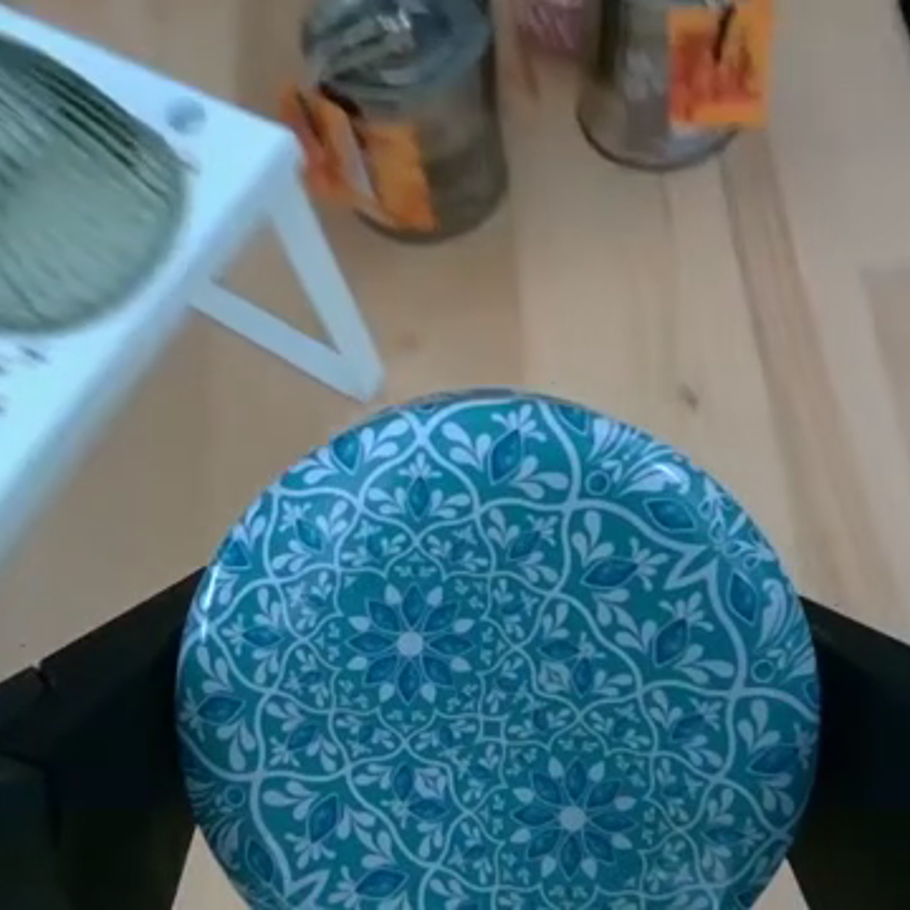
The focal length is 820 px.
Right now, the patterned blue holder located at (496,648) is 4 centimeters from the gripper tips.
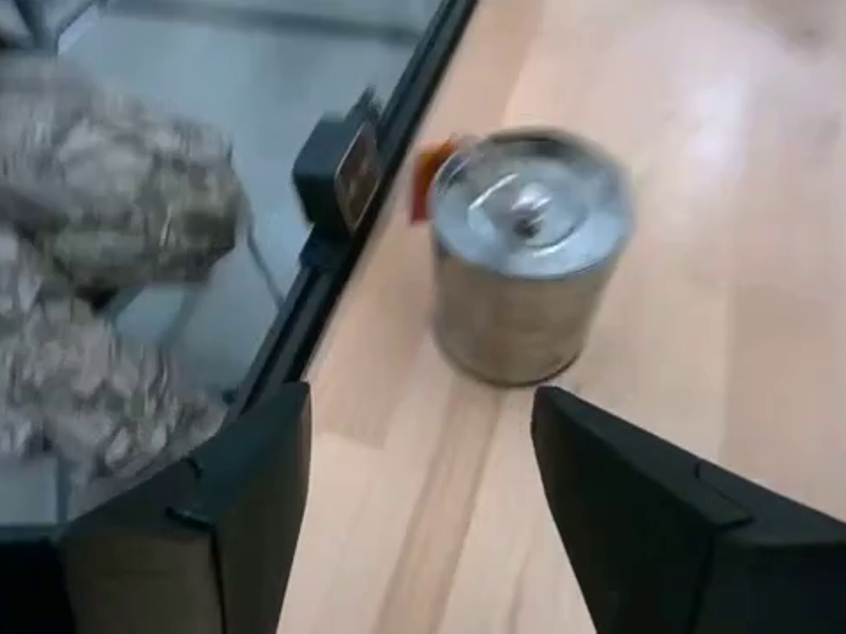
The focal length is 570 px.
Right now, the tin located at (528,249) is 11 centimeters from the gripper tips.
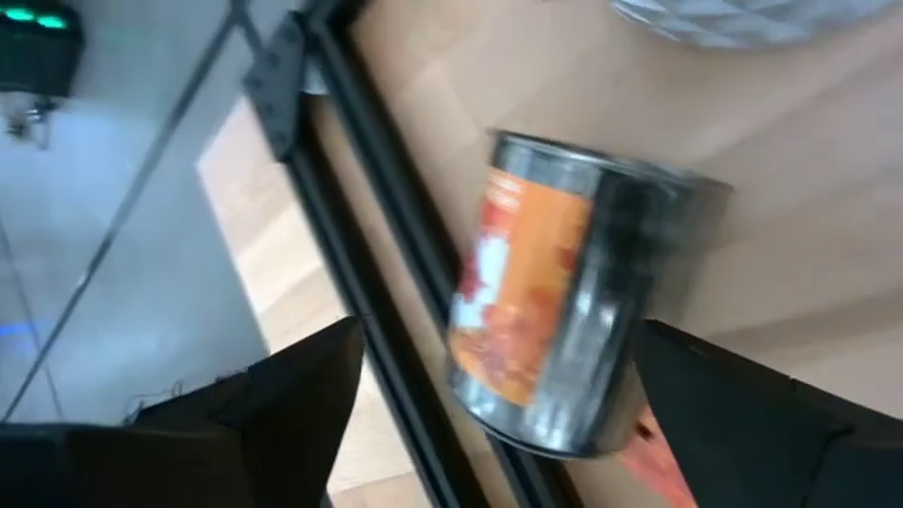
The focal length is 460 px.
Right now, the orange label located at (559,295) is 3 centimeters from the gripper tips.
